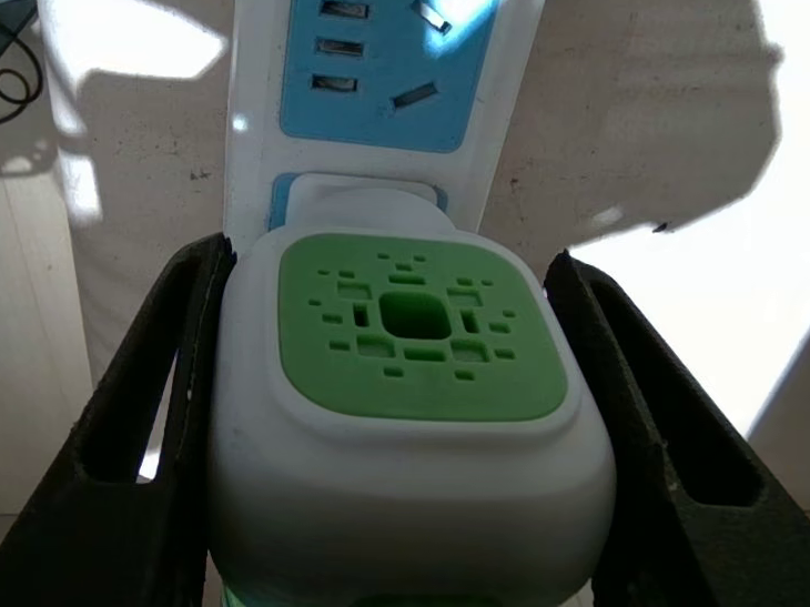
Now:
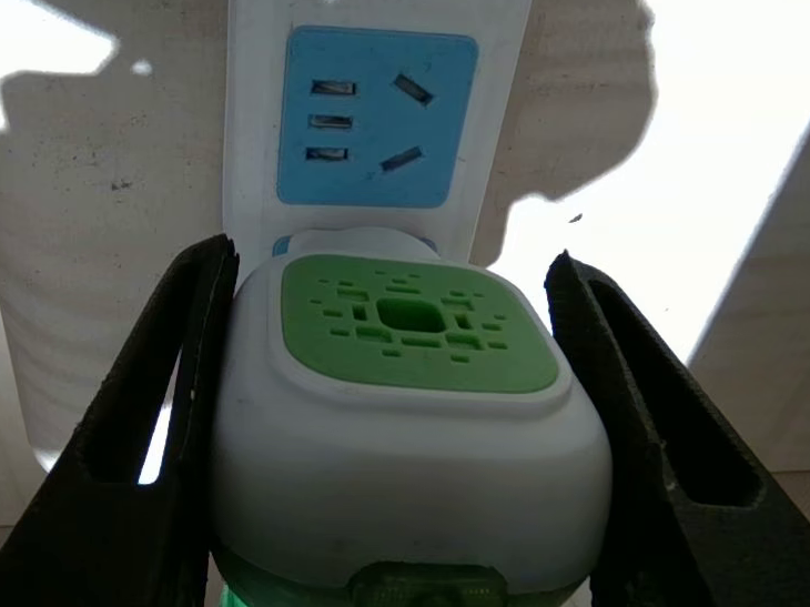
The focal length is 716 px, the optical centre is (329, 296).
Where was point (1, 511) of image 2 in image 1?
hidden
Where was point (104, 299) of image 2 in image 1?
hidden
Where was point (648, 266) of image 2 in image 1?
[737, 282]
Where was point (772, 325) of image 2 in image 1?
out of view
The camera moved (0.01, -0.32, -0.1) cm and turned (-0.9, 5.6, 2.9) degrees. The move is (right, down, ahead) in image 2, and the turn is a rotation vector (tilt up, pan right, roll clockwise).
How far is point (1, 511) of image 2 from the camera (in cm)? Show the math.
In image 1: hidden, so can't triangulate
Estimated depth ≈ 140.2 cm
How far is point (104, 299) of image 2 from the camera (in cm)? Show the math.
In image 1: hidden, so can't triangulate
Estimated depth ≈ 18.2 cm
